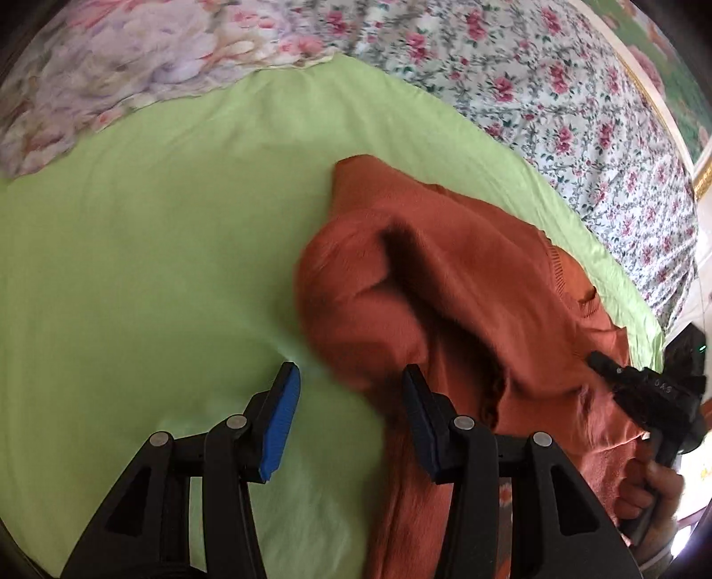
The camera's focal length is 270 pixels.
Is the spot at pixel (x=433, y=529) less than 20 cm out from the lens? yep
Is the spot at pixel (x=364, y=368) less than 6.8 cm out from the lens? nope
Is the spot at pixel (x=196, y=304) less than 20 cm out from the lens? yep
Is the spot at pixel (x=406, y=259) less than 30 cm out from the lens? yep
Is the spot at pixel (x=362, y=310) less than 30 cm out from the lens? yep
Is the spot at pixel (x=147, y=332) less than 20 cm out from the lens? yep
